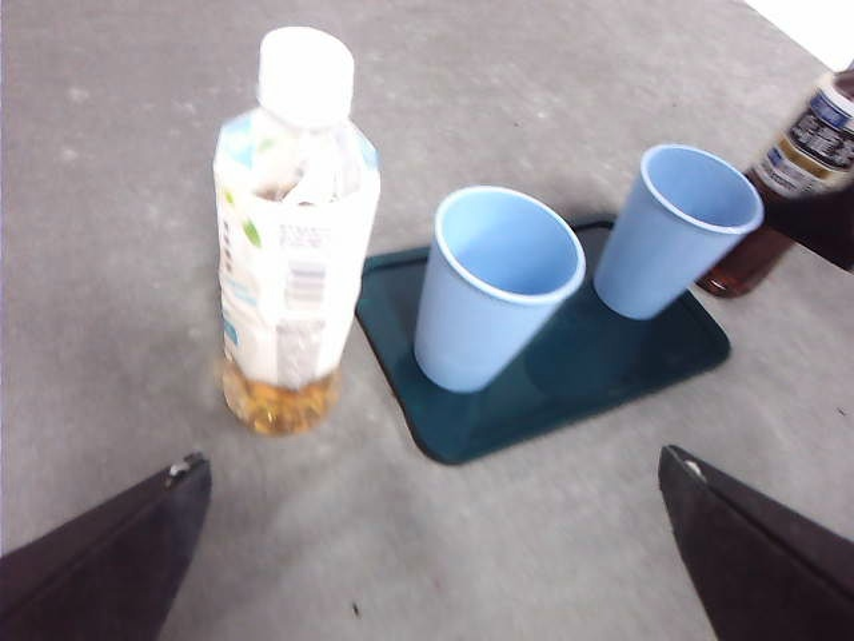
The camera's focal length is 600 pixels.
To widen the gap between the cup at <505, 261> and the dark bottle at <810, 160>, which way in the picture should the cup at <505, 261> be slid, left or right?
Left.
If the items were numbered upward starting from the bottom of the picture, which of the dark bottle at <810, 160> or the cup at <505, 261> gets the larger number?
The dark bottle.
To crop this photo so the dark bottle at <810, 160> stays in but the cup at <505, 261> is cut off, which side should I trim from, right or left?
Left.
